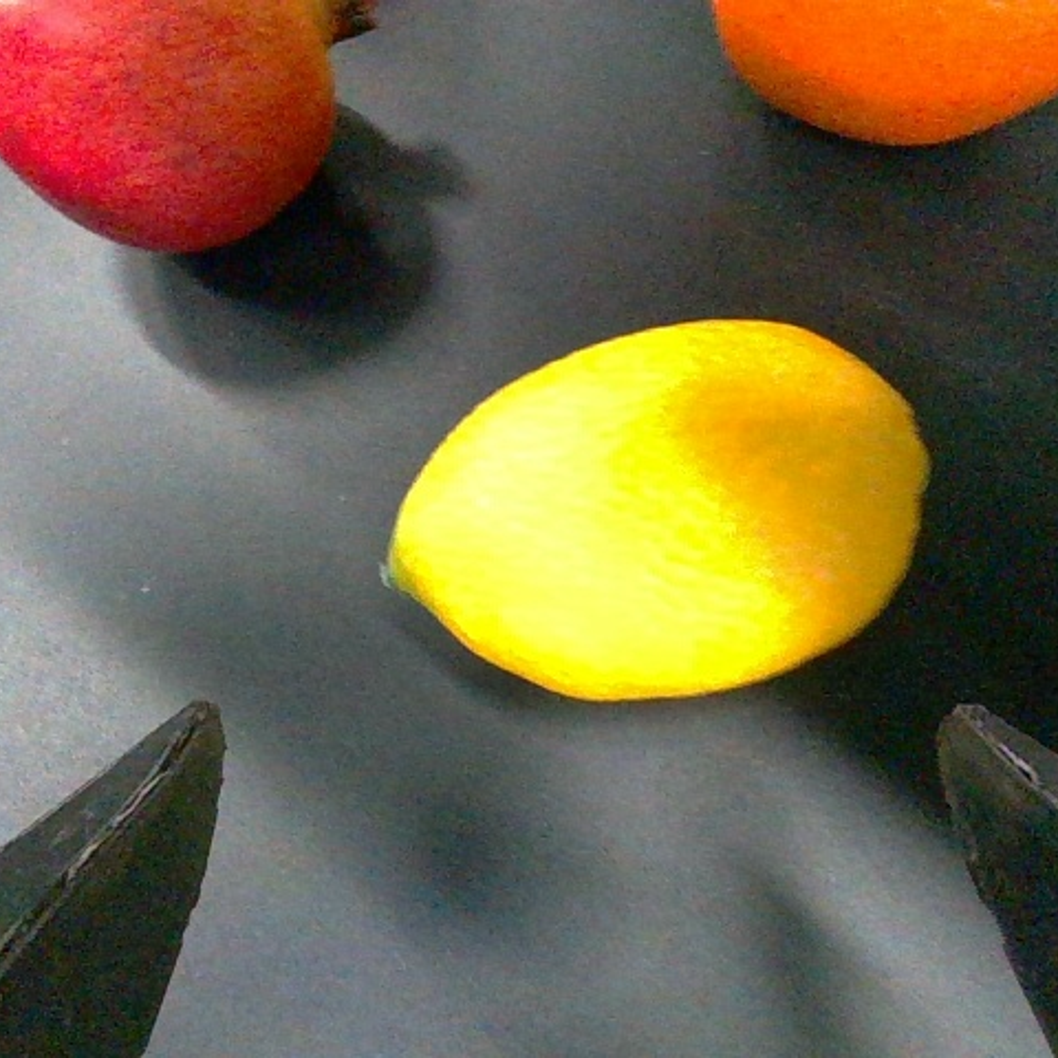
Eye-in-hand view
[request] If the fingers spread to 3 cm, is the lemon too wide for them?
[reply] Yes.
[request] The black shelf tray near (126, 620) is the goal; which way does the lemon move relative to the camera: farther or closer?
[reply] Farther.
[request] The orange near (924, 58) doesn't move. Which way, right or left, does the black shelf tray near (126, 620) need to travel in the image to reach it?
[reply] Right.
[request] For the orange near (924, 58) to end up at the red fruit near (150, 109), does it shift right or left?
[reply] Left.
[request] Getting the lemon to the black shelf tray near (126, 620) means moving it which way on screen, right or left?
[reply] Left.
